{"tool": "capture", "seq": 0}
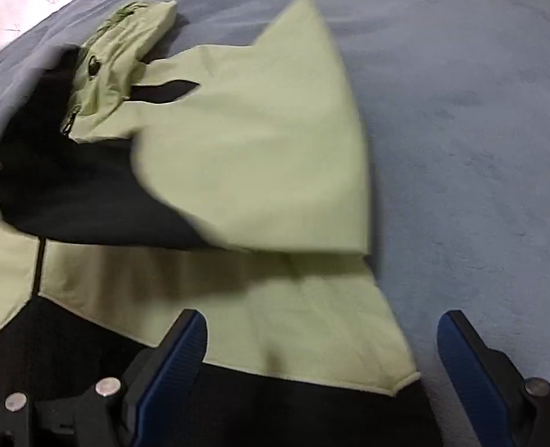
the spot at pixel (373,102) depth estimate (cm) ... 23.7
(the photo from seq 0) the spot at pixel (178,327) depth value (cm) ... 9.4
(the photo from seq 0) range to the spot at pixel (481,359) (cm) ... 6.9
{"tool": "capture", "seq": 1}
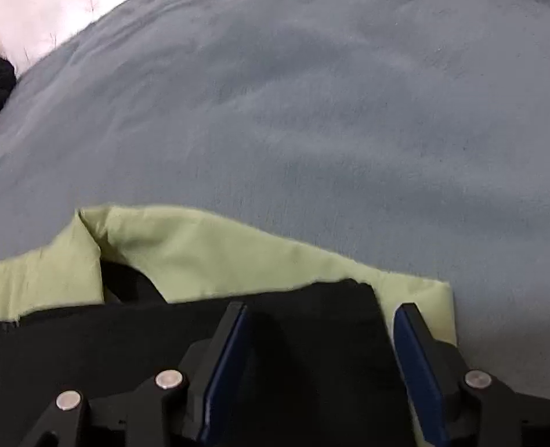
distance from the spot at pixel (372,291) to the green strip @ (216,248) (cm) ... 7.8
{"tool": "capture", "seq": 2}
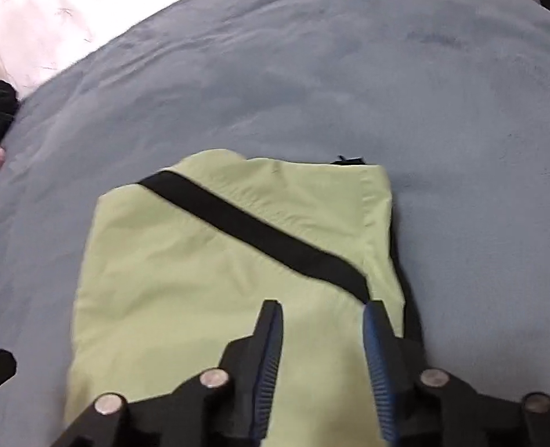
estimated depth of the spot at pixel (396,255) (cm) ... 23.5
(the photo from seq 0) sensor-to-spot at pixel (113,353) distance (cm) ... 19.0
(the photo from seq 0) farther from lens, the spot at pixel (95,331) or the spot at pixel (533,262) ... spot at pixel (95,331)
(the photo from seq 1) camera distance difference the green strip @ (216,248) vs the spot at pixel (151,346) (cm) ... 2.5
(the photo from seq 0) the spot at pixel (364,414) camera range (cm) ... 13.1
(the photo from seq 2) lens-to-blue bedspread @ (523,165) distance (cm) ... 22.7
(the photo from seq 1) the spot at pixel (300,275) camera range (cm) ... 15.2
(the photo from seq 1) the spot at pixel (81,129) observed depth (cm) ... 35.4
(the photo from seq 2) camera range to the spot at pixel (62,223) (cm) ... 43.3
